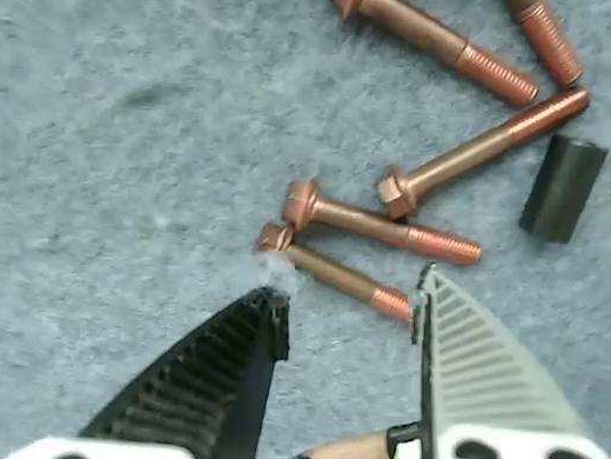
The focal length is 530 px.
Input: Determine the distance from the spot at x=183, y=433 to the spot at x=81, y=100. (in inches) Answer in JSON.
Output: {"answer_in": 5.6}
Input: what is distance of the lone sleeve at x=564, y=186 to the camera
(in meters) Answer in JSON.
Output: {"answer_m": 0.174}
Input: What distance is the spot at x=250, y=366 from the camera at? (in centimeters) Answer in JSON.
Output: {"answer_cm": 10.5}
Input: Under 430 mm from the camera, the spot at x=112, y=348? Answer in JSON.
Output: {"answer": true}
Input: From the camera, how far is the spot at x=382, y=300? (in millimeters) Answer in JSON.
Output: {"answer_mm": 199}
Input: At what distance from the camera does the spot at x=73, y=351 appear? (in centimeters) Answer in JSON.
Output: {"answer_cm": 22.3}
